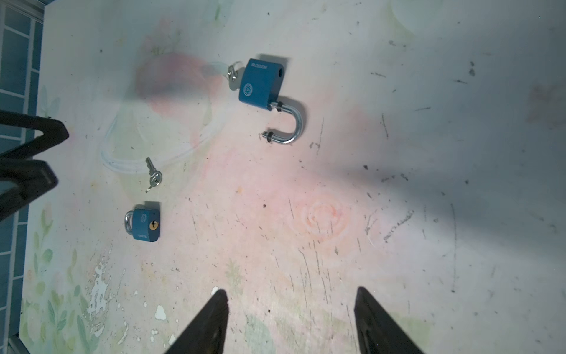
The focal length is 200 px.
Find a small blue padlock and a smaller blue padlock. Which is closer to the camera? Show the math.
Small blue padlock: pixel (262, 78), depth ≈ 17.7 cm
Smaller blue padlock: pixel (142, 220), depth ≈ 24.6 cm
Comparison: 17.7 < 24.6
Closer: small blue padlock
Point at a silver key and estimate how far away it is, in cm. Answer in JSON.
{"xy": [156, 176], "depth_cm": 26.0}
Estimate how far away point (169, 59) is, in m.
0.254
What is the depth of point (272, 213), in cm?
18.7
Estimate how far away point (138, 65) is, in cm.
28.2
